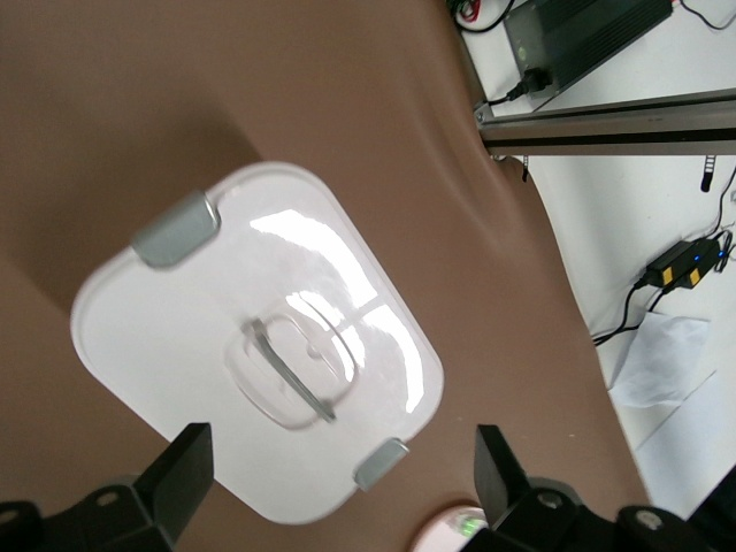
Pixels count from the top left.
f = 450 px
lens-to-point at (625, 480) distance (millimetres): 995
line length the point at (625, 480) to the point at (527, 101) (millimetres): 866
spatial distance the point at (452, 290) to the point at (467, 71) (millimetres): 299
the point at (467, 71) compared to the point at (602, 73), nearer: point at (467, 71)
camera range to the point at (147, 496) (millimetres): 112
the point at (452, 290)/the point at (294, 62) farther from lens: point at (452, 290)
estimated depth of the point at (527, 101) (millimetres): 628
